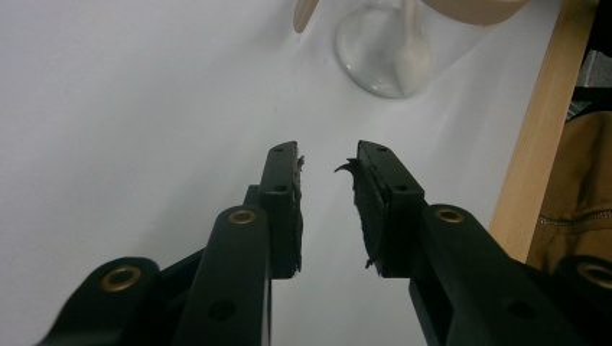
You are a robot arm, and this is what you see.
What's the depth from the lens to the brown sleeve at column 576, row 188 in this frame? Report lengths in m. 0.270 metres.
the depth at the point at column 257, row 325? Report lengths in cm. 4.8 centimetres.
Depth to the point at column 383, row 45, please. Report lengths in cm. 22.5 centimetres.
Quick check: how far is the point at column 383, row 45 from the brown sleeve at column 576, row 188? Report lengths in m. 0.214 metres.
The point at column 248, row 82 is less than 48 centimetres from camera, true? Yes.
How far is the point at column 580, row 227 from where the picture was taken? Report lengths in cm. 25.6 centimetres.
